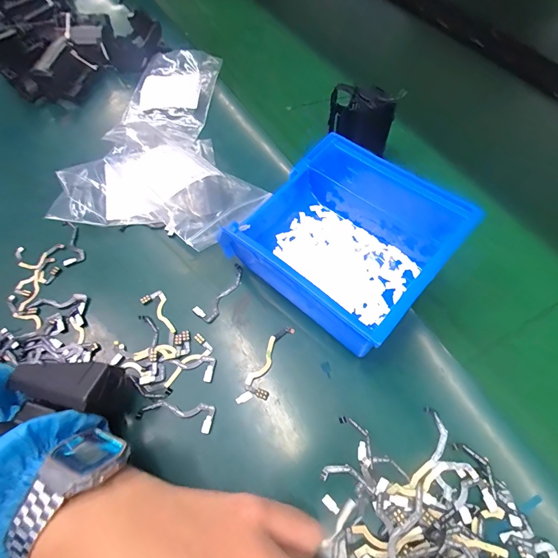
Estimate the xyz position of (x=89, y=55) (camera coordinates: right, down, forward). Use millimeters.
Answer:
(-237, -279, 430)

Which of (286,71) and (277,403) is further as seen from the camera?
(286,71)

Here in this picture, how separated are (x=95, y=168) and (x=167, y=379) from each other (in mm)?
233

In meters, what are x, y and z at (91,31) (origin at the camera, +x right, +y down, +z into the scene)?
(-0.237, -0.312, 0.434)

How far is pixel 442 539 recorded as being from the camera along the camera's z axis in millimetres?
183

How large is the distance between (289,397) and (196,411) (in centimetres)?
6.4

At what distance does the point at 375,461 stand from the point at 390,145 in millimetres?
283

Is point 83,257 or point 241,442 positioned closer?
point 241,442

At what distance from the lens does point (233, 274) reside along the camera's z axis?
282mm

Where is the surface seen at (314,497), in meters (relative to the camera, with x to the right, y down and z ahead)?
(0.021, 0.131, 0.206)

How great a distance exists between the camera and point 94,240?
316mm

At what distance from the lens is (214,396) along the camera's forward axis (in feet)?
0.782

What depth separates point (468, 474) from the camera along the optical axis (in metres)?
0.197

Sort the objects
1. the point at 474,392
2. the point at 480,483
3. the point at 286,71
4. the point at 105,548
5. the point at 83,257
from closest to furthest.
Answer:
the point at 105,548, the point at 480,483, the point at 474,392, the point at 83,257, the point at 286,71

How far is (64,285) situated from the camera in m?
0.293

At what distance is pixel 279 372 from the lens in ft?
0.799

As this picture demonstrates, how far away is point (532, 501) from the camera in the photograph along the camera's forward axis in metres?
0.193

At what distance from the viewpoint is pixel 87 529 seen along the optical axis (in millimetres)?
156

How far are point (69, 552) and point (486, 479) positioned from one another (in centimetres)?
21.6

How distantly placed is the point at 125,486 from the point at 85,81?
462 millimetres

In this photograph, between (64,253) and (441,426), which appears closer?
(441,426)

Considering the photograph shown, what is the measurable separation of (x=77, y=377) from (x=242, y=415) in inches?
4.21

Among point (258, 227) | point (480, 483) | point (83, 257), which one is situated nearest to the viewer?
point (480, 483)
